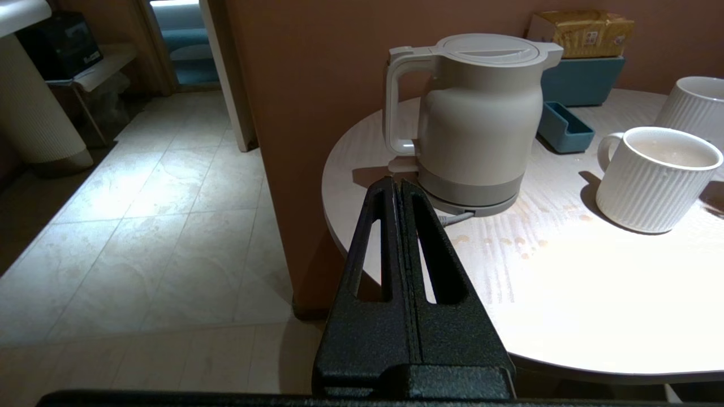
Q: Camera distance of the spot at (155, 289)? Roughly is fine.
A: about 4 feet
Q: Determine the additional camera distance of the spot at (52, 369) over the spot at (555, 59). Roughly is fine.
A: about 2 feet
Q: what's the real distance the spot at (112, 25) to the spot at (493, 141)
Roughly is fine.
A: about 8 feet
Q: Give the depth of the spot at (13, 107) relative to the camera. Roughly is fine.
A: about 5 feet
